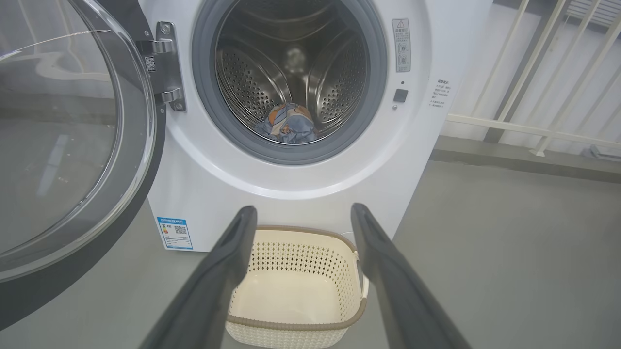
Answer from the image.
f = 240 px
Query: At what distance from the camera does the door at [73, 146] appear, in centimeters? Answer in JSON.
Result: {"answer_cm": 24.9}
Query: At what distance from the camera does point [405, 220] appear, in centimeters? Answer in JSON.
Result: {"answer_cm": 81.2}
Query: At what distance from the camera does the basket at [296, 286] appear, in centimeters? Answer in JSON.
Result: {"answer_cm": 56.9}
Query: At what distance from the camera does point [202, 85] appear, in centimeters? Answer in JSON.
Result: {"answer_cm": 39.5}
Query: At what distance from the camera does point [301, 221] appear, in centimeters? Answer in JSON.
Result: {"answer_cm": 54.2}
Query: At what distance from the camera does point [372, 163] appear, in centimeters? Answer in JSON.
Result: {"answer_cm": 48.5}
